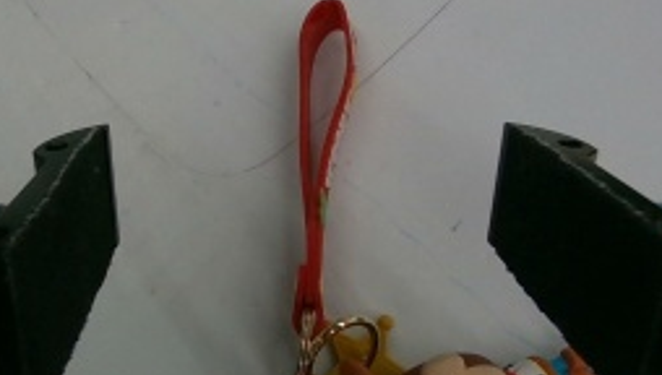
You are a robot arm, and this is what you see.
[request] How far is the surface at (277, 97) to the surface at (157, 76)? Roughly is fine.
[reply] It comes to 0.04 m.
[request] Which is nearer to us in this shot, the surface at (147, 134) or the surface at (553, 139)?
[reply] I'd say the surface at (553, 139).
[request] distance from camera to the surface at (277, 97)? Roughly is fine.
[reply] It's roughly 0.19 m from the lens.
